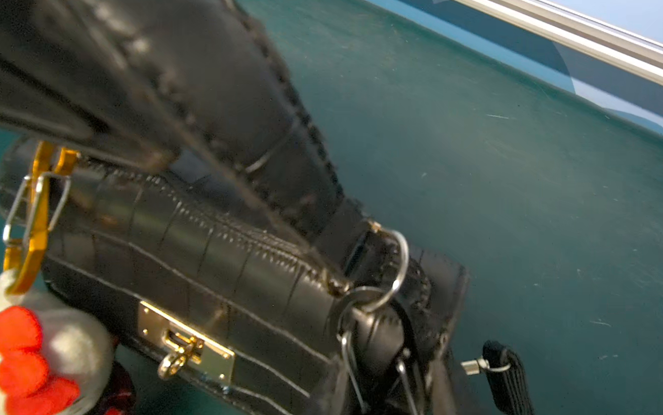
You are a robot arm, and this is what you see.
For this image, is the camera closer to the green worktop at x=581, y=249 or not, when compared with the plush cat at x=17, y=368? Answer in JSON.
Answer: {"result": false}
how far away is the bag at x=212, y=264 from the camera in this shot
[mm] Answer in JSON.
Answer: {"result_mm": 133}
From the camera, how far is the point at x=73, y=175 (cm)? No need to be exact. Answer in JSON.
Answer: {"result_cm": 15}
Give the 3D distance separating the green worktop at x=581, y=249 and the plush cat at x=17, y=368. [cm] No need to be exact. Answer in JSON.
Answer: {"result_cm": 36}
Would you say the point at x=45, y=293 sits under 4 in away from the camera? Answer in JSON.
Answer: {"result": false}
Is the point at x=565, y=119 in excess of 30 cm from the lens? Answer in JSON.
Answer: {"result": true}
